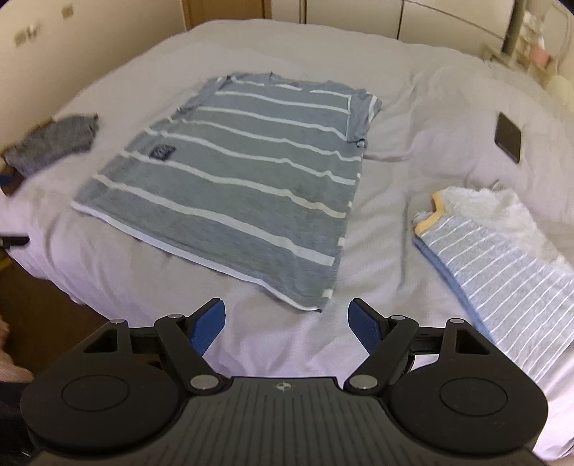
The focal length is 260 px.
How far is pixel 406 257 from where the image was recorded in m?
0.33

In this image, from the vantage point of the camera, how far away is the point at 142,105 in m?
0.57

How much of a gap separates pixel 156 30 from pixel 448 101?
2.12 m

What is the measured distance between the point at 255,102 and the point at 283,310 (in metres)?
0.47

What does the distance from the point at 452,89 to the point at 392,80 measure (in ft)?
0.58

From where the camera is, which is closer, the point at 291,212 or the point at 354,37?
the point at 291,212

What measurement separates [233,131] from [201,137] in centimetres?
6.3

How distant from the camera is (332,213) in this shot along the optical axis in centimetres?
35.5

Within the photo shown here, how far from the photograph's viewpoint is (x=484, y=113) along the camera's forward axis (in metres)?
0.43

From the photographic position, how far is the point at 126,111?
56.1 cm

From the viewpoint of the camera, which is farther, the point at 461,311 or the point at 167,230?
the point at 167,230

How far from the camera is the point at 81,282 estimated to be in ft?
1.14

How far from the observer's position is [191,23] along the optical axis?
4.738 ft

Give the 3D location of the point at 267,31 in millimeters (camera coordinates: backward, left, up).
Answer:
(-852, 72, 883)

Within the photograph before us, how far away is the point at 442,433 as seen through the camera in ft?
0.12

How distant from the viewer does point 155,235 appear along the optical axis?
13.76 inches

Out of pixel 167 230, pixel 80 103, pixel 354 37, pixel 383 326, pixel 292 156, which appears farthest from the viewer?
pixel 354 37

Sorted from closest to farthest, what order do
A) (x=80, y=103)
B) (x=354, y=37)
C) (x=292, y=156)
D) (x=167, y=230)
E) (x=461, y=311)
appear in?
(x=461, y=311), (x=167, y=230), (x=292, y=156), (x=80, y=103), (x=354, y=37)

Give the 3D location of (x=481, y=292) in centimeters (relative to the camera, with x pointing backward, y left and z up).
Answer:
(-26.8, -24.7, -5.9)

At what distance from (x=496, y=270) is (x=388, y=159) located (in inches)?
10.69

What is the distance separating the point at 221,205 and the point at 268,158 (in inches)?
4.80

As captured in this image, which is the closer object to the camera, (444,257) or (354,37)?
(444,257)

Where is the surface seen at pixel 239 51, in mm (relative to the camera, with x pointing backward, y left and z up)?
(-719, 150, 645)
